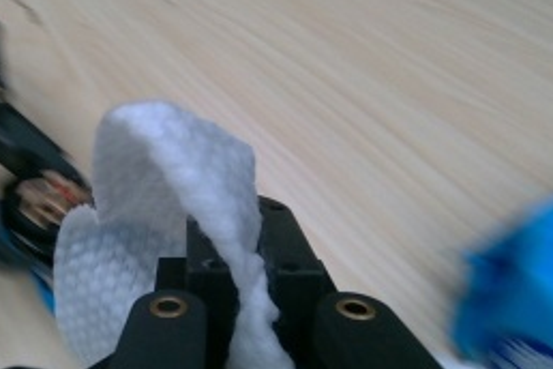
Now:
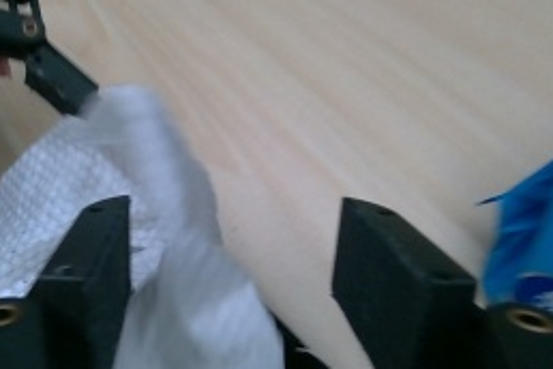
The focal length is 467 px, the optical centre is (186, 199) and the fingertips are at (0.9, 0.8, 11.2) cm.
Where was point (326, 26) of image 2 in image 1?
[292, 78]
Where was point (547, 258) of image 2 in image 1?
[517, 316]
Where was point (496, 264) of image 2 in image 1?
[467, 319]
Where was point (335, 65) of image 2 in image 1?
[301, 115]
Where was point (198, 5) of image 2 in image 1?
[168, 50]
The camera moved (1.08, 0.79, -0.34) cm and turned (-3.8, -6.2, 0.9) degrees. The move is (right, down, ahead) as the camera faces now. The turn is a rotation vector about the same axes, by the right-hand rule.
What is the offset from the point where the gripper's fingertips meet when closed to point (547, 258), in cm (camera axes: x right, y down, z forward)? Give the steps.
Match in image 1: (517, 316)
Lens distortion: small
Corrected for the turn = (517, 316) rotated by (3.8, 6.2, -0.9) degrees = (595, 286)
Parallax in x = 595 - 547 = 48 px
Pixels from centre = 595 - 186 = 409 px
Depth = (focal length * move right - pixels from centre * move ahead) / parallax = (467 * 1.08 - 409 * (-0.34)) / 48 = (504.36 - (-139.06)) / 48 = 643.42 / 48 = 13.4 cm
Right of the camera = (x - centre x) * depth / focal length = (547 - 186) * 13.4 / 467 = 10.4 cm
Down from the camera = (y - centre y) * depth / focal length = (258 - 199) * 13.4 / 467 = 1.7 cm
Offset = (right, down, depth) - fingertips = (10.4, 1.7, 13.4) - (0.9, 0.8, 11.2) = (9.5, 0.9, 2.2) cm
Between the fingers? no
